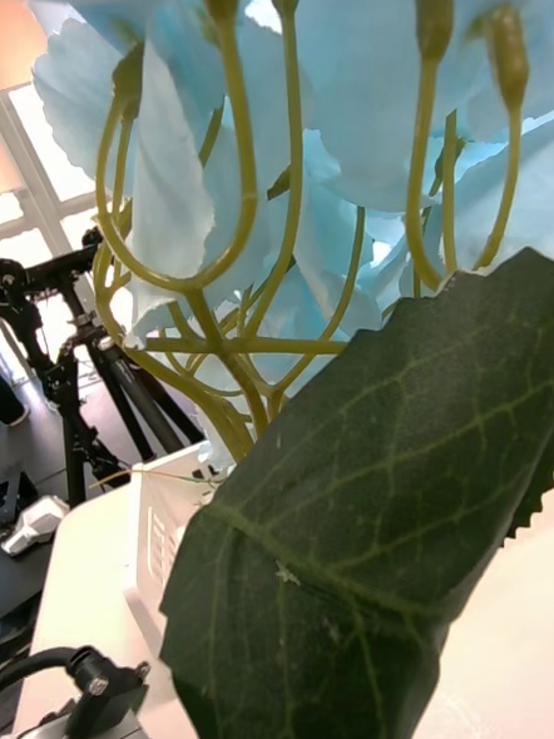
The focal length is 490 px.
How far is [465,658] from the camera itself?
0.45 m

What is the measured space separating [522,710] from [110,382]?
0.94 metres

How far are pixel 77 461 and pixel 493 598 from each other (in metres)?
0.89

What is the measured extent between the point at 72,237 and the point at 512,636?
15.013 ft

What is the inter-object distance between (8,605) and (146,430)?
968mm

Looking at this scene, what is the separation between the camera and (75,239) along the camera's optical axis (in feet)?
14.21

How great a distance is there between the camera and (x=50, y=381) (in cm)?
99.9

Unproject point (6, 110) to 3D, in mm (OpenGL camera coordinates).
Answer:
(-2131, 2044, -3883)

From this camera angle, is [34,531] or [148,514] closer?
[148,514]

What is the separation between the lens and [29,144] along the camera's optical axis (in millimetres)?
4001

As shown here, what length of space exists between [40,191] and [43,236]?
367 mm

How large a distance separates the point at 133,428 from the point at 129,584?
69.7 cm

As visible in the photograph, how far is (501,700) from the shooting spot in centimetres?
40.8

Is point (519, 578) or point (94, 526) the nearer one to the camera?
point (519, 578)

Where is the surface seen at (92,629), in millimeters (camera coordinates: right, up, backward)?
(-237, -334, -620)

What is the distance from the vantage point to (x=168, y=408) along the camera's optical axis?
4.295 ft

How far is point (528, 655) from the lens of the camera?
43.4cm

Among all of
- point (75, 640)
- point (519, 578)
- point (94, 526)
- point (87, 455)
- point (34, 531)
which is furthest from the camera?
point (34, 531)

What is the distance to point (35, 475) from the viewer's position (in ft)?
8.56

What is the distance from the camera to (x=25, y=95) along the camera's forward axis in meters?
3.91

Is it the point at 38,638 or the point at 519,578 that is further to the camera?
the point at 38,638

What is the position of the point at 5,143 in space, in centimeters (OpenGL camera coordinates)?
(-217.7, 181.7, -394.6)

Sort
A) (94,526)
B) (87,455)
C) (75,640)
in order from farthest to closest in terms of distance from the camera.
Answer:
(87,455), (94,526), (75,640)
